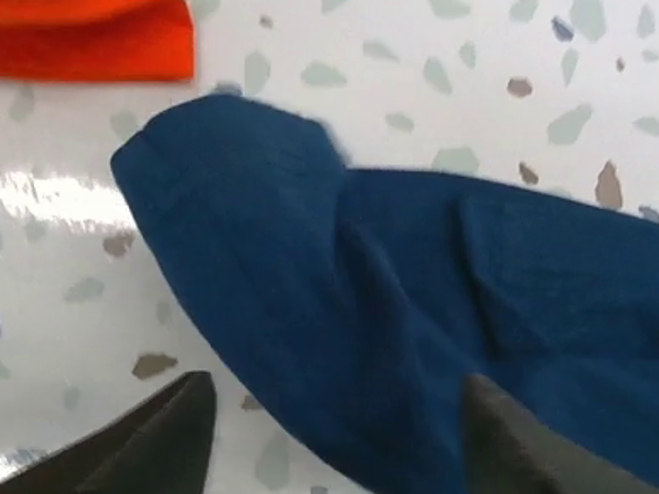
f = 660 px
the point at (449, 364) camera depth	237 mm.
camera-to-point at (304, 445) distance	238 mm.
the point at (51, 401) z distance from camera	230 mm.
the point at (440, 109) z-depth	259 mm.
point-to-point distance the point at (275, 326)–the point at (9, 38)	133 mm.
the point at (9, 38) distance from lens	233 mm.
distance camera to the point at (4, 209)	235 mm.
